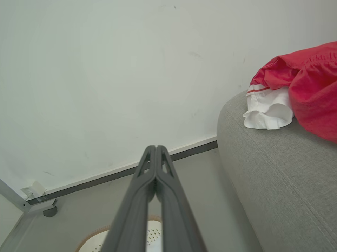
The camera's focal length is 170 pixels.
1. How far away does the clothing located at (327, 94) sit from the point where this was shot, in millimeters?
213 mm
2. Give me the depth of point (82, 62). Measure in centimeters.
62.5 cm
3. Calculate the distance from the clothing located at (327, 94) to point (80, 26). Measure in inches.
26.5 in
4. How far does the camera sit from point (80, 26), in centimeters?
57.4 cm
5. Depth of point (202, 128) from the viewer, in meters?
0.774 m
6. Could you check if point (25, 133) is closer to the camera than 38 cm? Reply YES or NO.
NO
